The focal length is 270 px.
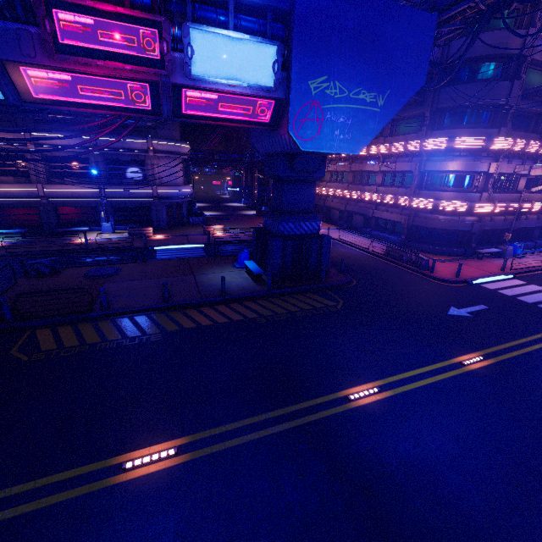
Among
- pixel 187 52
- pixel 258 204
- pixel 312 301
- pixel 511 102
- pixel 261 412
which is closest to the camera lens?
pixel 261 412

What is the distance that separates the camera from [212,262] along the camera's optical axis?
20.1m

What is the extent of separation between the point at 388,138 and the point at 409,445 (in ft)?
90.6

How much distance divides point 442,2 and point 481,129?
10.2 meters

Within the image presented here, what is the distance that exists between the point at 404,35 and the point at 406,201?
14591 mm

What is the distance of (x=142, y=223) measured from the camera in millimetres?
30312

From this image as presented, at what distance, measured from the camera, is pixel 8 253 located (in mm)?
20438

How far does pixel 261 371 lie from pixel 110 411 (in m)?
4.60

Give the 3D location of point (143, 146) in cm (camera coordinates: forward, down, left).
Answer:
(2700, -1236, 1270)

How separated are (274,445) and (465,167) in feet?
80.9

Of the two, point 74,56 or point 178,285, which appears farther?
point 178,285

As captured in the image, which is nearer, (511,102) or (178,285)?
(178,285)

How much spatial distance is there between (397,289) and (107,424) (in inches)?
625

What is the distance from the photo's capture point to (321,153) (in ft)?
47.5

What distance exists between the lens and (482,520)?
5516 millimetres

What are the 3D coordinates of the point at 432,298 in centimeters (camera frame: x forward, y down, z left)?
(1573, 160, -937)

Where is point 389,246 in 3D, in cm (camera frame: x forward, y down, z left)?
(2320, -214, -1012)

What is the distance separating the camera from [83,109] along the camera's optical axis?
1023 cm

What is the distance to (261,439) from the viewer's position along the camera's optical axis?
7023 mm

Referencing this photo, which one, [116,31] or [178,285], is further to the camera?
[178,285]

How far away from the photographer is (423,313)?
13.9 metres

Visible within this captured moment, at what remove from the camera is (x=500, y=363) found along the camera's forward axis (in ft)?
33.8

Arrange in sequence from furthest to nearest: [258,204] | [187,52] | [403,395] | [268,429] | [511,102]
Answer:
[258,204] → [511,102] → [187,52] → [403,395] → [268,429]
